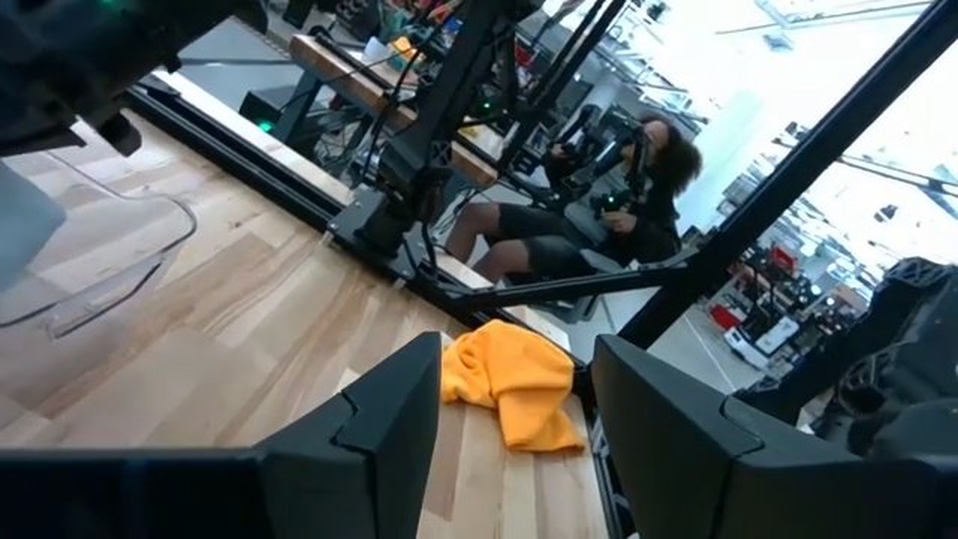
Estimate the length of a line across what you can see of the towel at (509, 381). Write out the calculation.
Real size ≈ 14.7 cm
Endpoints: (505, 323), (515, 450)
Apparent size = √((515 - 505)² + (450 - 323)²) = 127 px
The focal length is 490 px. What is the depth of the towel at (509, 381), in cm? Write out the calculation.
Depth = focal length × real size / apparent size = 490 × 14.7 / 127 = 56.7 cm
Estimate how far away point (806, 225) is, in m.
4.745
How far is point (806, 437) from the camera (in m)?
0.063
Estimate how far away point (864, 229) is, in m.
4.378
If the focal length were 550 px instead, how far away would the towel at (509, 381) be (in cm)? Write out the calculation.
Depth = focal length × real size / apparent size = 550 × 14.7 / 127 = 63.7 cm
